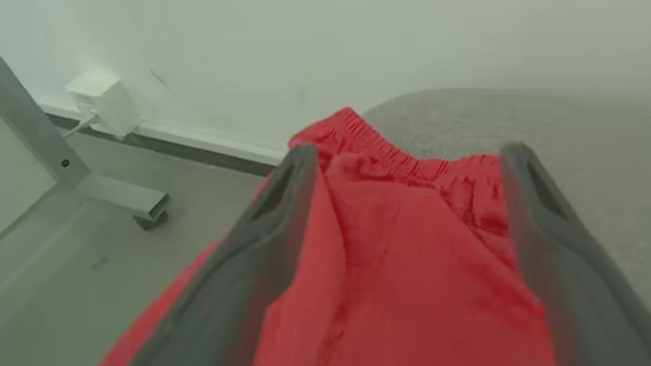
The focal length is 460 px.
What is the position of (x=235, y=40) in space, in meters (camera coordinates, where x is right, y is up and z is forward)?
(-0.108, 0.174, 0.562)

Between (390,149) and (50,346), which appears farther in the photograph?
(50,346)

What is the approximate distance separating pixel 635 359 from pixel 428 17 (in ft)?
1.343

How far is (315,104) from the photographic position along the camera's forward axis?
56.6cm

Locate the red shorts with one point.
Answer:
(402, 316)

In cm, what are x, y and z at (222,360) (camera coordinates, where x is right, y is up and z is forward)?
(-1.4, -2.5, 6.9)

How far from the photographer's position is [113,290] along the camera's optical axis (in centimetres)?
70.4

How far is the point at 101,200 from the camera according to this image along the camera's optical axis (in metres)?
0.754

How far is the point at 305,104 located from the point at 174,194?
35.5cm

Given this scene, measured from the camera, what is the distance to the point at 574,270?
0.228 feet

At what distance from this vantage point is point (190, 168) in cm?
85.8

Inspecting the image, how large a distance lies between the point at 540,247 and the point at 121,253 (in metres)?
0.768

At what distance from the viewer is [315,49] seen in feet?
1.675

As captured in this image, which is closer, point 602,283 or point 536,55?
point 602,283

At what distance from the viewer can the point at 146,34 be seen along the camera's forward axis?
0.638 metres

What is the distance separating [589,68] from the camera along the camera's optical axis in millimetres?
366

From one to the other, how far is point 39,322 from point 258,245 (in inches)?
28.87

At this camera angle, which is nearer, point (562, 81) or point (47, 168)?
point (562, 81)
